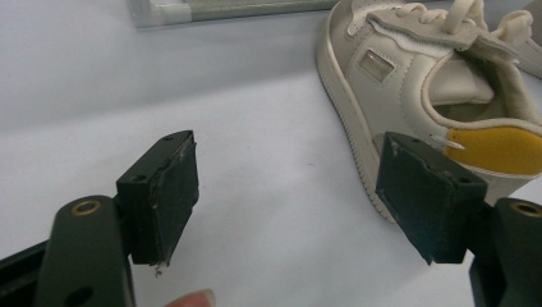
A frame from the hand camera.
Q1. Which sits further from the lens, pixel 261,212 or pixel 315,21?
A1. pixel 315,21

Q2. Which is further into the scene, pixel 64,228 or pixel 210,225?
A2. pixel 210,225

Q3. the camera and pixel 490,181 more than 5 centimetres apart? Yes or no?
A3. yes

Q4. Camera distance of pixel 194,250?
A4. 11.7 centimetres

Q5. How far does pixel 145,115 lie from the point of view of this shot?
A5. 14.3 centimetres

